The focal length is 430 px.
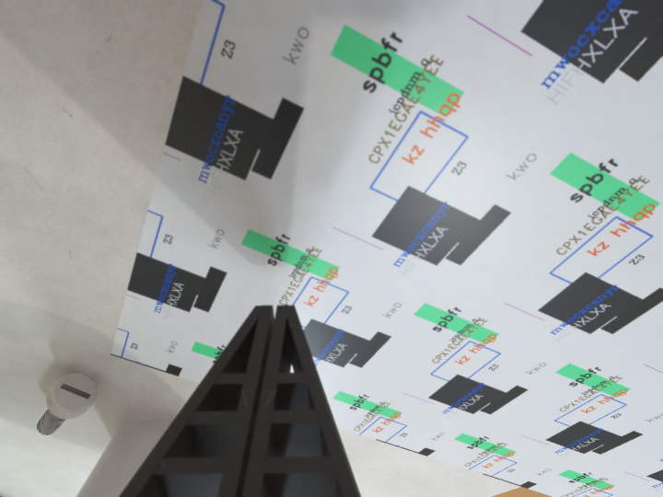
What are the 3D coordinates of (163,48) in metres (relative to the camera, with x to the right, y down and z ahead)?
(-0.033, -0.040, 0.086)

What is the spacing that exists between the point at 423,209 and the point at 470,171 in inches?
0.55

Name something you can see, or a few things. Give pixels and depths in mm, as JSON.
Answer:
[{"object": "bolt", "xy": [67, 400], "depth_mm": 155}]

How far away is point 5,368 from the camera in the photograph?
0.167m

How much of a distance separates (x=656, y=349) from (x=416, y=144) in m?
0.103

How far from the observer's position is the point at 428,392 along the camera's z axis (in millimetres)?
155

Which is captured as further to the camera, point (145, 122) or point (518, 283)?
point (518, 283)

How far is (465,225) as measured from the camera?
0.352 feet

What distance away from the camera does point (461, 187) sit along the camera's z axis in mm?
100

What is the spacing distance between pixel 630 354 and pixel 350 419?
9.9cm

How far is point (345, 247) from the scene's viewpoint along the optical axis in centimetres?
11.5

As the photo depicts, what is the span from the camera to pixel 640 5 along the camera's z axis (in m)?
0.075

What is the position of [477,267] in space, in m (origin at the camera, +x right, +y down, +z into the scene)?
(0.039, 0.005, 0.116)

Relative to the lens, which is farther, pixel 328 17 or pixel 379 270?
pixel 379 270

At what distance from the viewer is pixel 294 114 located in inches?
3.63

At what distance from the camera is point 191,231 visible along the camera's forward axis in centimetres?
11.5

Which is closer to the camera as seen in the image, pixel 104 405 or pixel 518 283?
pixel 518 283

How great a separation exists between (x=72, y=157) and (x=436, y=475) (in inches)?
7.53
